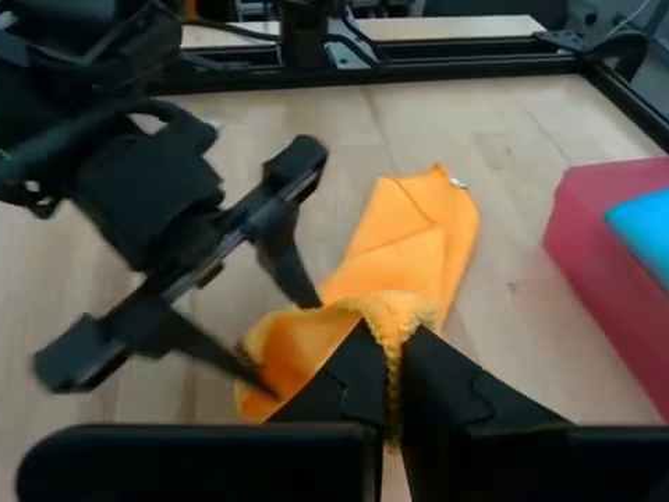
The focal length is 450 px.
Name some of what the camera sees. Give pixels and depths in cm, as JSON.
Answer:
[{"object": "orange towel", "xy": [386, 320], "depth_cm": 9.6}]

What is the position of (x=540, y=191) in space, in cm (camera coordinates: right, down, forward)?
(19.5, -5.6, 42.5)

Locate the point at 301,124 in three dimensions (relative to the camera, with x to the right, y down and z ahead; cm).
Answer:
(-3.5, -13.3, 48.0)

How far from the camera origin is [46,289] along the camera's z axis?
326mm

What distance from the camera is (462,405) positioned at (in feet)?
0.206

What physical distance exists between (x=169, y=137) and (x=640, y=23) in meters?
3.323

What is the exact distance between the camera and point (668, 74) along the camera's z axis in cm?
243.0

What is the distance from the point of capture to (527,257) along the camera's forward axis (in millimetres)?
368

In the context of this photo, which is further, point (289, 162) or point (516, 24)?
point (516, 24)

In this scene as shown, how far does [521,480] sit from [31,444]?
0.299 meters

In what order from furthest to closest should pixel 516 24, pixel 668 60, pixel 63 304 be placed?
pixel 668 60
pixel 516 24
pixel 63 304

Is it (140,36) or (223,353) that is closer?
(140,36)

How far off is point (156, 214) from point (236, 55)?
417 millimetres

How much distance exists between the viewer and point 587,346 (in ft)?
1.034

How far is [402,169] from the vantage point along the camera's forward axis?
0.438m

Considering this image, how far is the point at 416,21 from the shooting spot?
2.137 feet

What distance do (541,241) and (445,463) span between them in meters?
0.357

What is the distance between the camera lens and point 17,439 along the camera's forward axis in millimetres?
257
